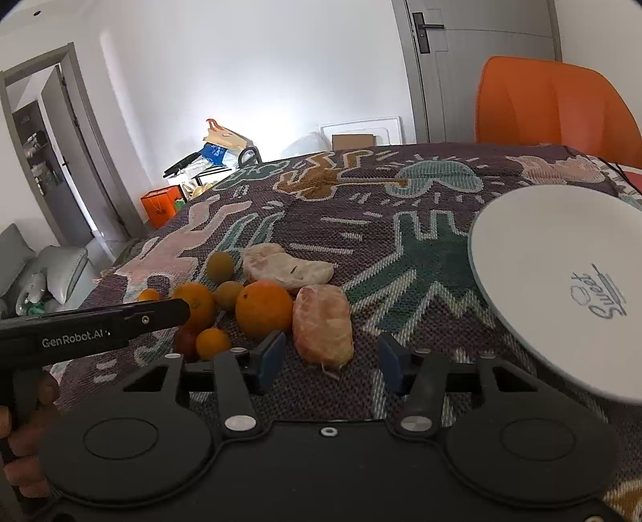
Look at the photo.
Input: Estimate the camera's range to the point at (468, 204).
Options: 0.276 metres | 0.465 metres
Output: 0.276 metres
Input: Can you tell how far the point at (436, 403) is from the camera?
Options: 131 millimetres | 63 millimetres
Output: 63 millimetres
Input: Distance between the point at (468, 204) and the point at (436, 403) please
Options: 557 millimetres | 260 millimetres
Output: 260 millimetres
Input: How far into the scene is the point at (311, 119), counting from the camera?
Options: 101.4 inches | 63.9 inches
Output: 63.9 inches
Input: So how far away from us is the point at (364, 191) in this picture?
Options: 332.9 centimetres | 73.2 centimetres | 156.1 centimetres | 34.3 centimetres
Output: 34.3 centimetres
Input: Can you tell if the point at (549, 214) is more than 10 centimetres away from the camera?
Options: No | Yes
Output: Yes
